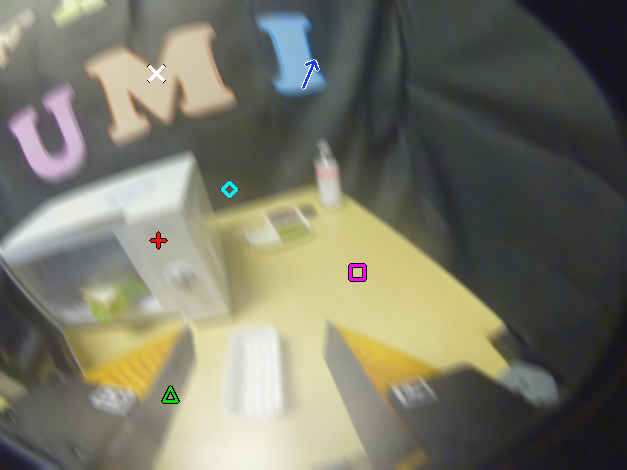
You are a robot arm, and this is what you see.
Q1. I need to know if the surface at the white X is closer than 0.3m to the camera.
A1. Nope

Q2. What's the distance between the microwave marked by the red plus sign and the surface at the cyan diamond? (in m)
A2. 0.484

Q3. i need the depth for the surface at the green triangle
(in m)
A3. 0.077

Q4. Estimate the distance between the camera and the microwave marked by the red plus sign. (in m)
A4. 0.282

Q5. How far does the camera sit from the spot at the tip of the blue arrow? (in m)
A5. 0.596

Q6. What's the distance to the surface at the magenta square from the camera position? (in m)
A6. 0.482

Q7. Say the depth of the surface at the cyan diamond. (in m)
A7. 0.734

